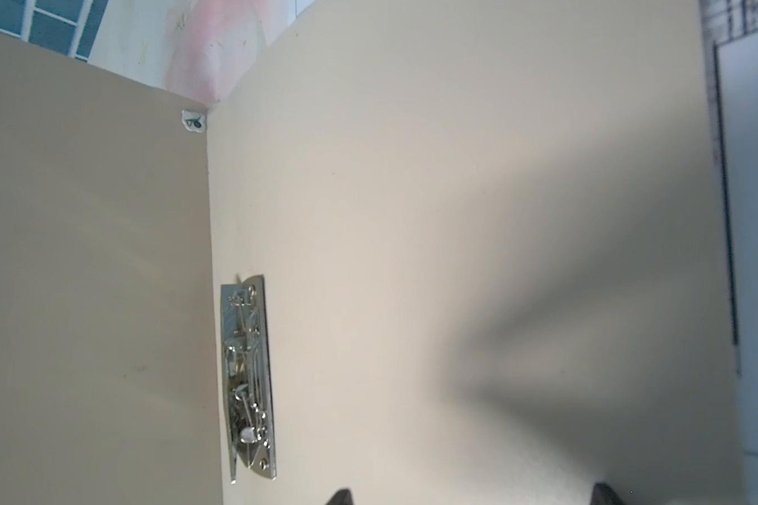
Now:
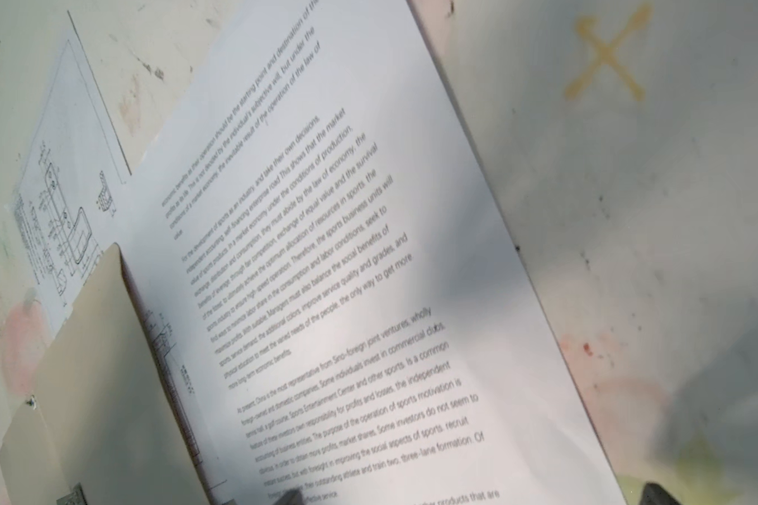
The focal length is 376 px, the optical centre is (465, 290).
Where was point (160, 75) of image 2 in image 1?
out of view
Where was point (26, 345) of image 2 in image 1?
[222, 38]
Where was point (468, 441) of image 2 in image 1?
out of view
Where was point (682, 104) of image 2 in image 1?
out of view
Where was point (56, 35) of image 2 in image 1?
out of view
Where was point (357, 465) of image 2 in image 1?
out of view
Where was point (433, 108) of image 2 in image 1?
out of view
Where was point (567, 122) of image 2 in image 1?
out of view
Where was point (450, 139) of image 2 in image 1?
out of view
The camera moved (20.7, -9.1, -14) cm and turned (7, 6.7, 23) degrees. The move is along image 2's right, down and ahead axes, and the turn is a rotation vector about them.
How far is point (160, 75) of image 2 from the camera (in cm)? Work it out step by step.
In image 1: out of view, so can't triangulate
Estimated depth ≈ 19.6 cm
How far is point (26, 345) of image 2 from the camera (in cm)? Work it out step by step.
In image 1: (222, 38)
Lens distortion: small, but non-square pixels can throw off triangulation
Estimated depth ≈ 36.0 cm
